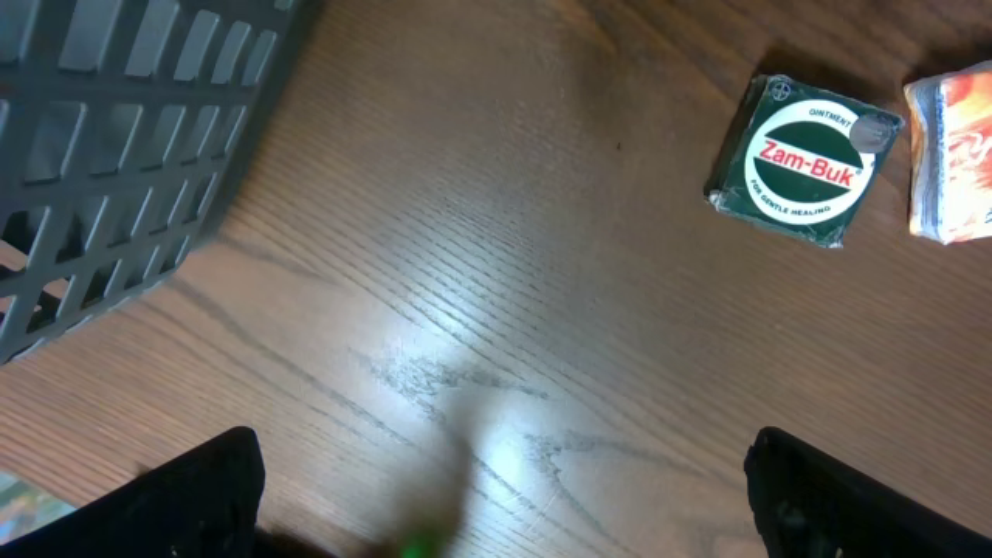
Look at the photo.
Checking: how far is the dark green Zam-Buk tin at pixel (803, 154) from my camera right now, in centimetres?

23

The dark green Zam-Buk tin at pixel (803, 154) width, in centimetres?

7

